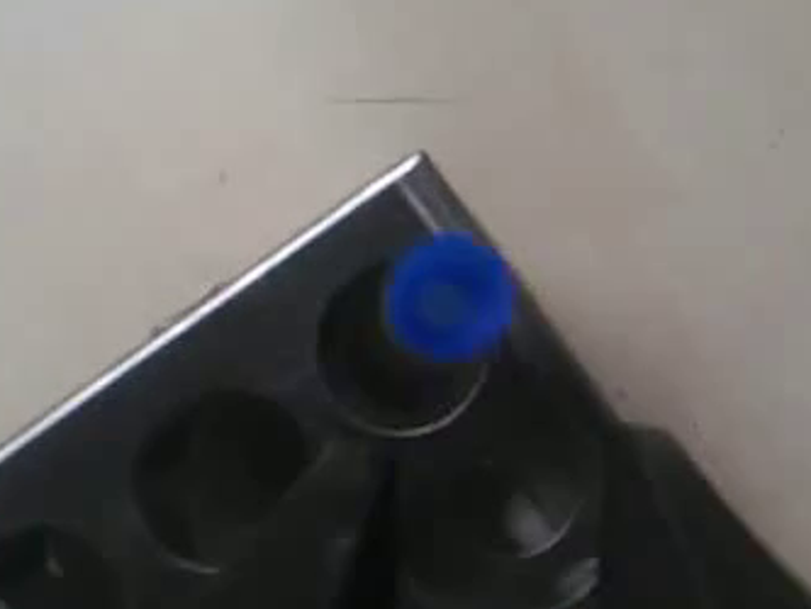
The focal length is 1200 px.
| the blue cap forward distance from tips along the gripper's axis | 2.0 centimeters |
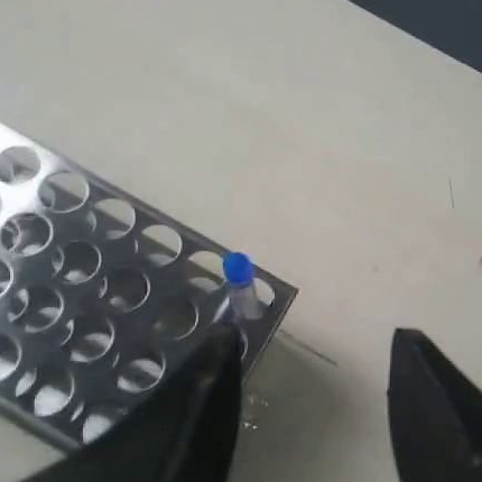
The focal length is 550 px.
| the blue cap forward distance from tips along the gripper's axis | 11.1 centimeters |
